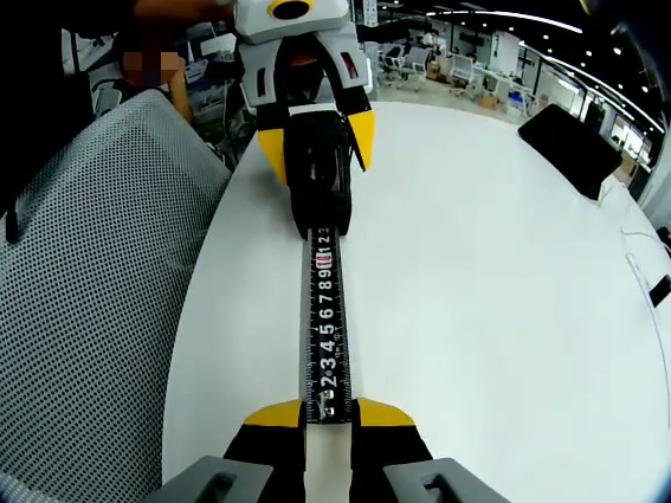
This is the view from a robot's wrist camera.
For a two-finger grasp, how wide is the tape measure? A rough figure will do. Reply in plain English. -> 22 mm, roughly.
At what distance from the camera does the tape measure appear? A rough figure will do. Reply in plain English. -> It's about 126 mm away.
